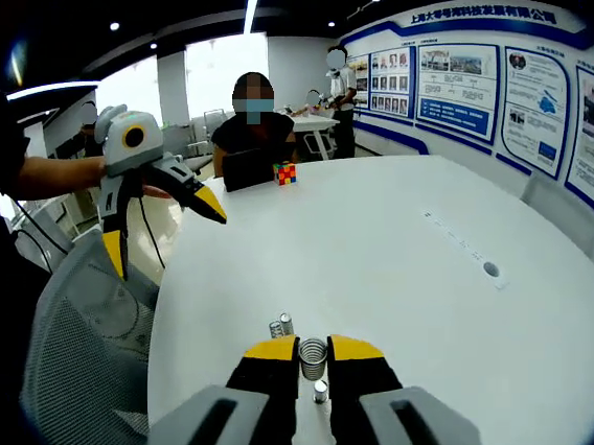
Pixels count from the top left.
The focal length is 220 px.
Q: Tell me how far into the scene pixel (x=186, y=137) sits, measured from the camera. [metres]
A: Roughly 3.75 m.
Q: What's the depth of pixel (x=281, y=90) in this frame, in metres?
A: Roughly 3.97 m from the viewpoint.
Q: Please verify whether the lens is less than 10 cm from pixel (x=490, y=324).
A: no
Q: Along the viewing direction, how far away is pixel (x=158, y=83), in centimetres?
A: Looks like 321 cm.
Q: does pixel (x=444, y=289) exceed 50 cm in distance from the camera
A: no
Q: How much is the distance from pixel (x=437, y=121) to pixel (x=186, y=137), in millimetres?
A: About 4208 mm apart.
